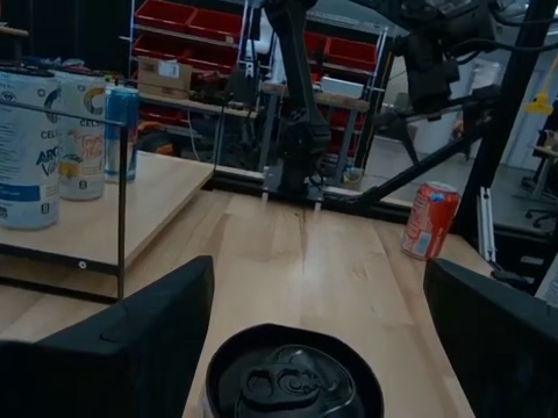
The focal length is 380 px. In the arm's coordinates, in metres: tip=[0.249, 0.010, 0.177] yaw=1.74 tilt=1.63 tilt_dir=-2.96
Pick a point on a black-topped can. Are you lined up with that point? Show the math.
Black-topped can: pixel (281, 374)
Spot straight below the gripper: (305, 372)
Error right in the picture ≈ -0.007 m
Error up in the picture ≈ -0.002 m
Picture right, in the arm's axes = (cos(yaw), sin(yaw)) = (cos(1.74), sin(1.74)) = (-0.168, 0.986)
Picture up, in the arm's axes = (-sin(yaw), cos(yaw)) = (-0.986, -0.168)
Move = error right * picture right + error up * picture up = -0.007 * (-0.168, 0.986) + (-0.002) * (-0.986, -0.168) = (0.003, -0.007) m
Target = tip + move = (0.249, 0.010) + (0.003, -0.007) = (0.252, 0.003) m
Length of the move = sqrt(0.003^2 + (-0.007)^2) = 0.008 m
Lined up (within 0.02 m)? 0.008 < 0.02, so yes
